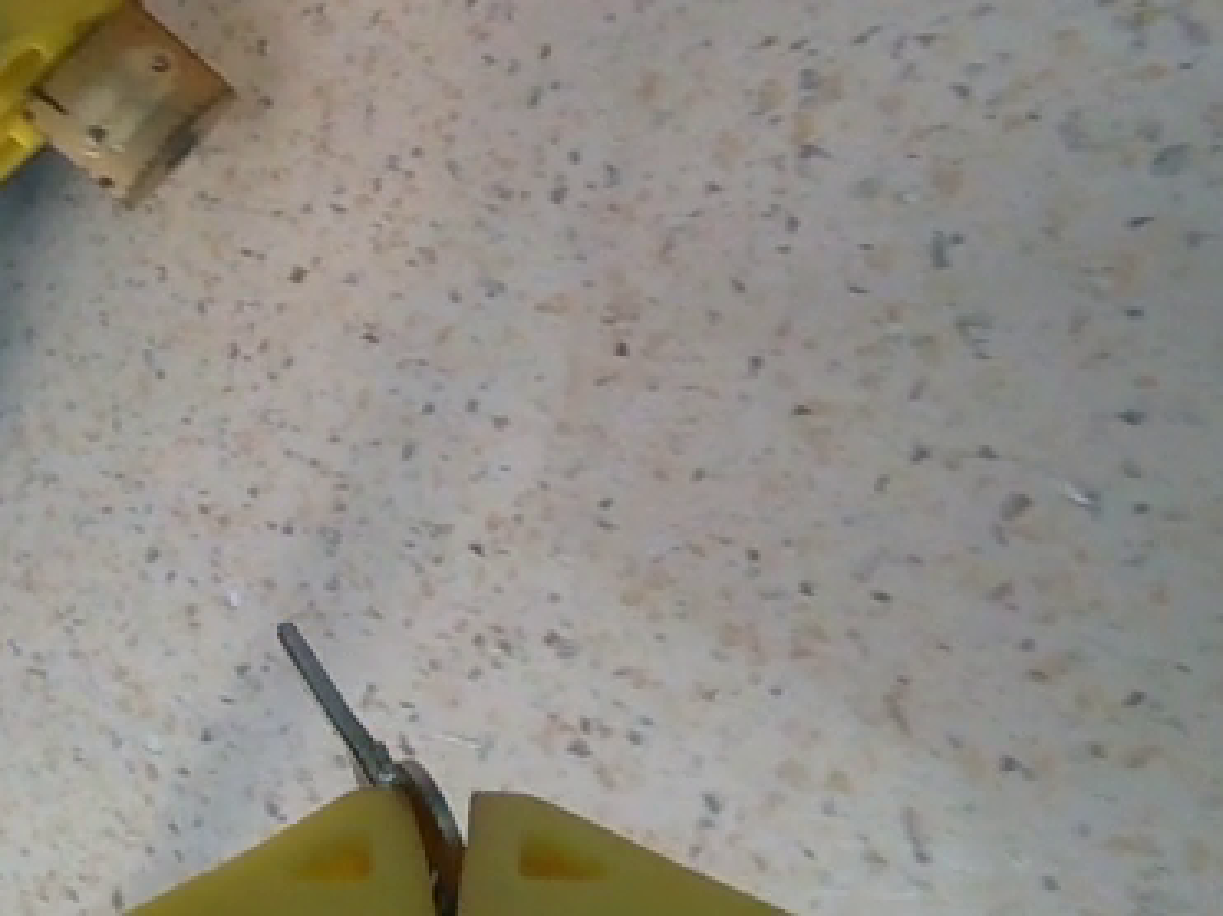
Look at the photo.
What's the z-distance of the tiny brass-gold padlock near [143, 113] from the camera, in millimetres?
From the viewpoint of this photo, the tiny brass-gold padlock near [143, 113] is 233 mm away.
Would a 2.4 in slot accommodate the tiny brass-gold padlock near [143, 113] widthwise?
yes
